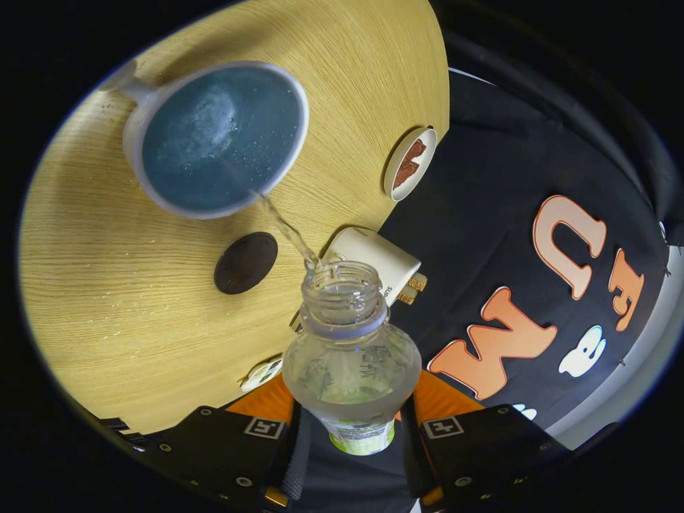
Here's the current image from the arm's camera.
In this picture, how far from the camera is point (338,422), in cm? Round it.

~8cm.

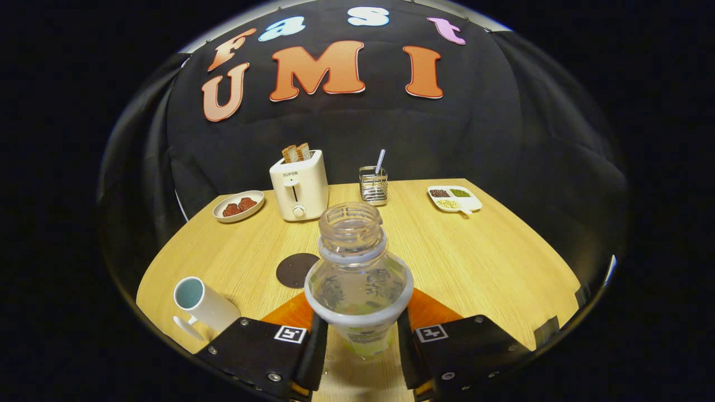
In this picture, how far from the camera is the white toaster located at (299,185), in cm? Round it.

~40cm.

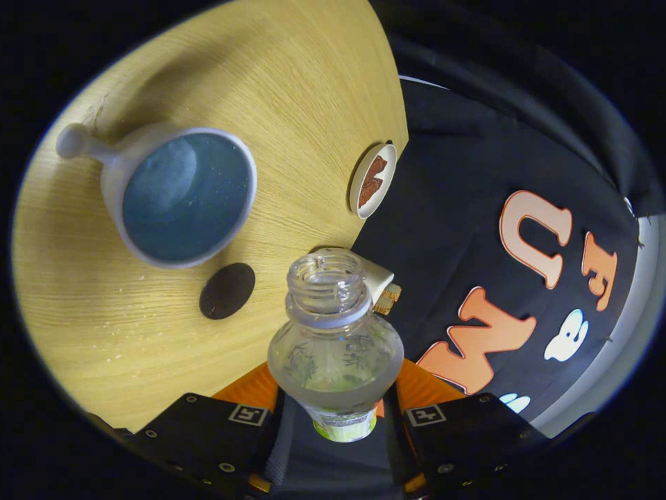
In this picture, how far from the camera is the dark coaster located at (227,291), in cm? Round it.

~29cm.

